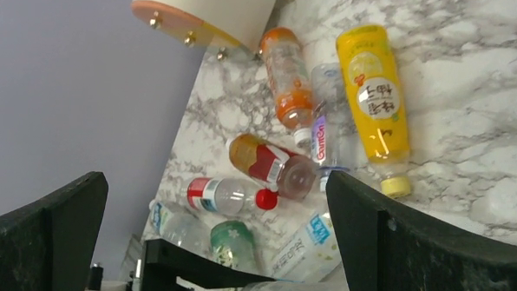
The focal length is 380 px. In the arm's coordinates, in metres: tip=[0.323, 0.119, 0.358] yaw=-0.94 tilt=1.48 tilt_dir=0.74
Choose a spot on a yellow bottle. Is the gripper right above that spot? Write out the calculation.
Yellow bottle: at (363, 47)
Spot straight below the gripper: (513, 274)
Offset right in the image ≈ -0.048 m
Offset up in the image ≈ 0.269 m
Image right, in the arm's axes = (cos(yaw), sin(yaw)) = (cos(-0.94), sin(-0.94)) = (0.590, -0.808)
Image up, in the arm's axes = (-sin(yaw), cos(yaw)) = (0.808, 0.590)
Move = offset right * image right + offset up * image up = -0.048 * (0.590, -0.808) + 0.269 * (0.808, 0.590) = (0.189, 0.197) m
New position = tip + move = (0.323, 0.119) + (0.189, 0.197) = (0.512, 0.316) m
Length of the move = sqrt(0.189^2 + 0.197^2) = 0.273 m
Lined up (within 0.02 m)? 0.273 >= 0.02, so no
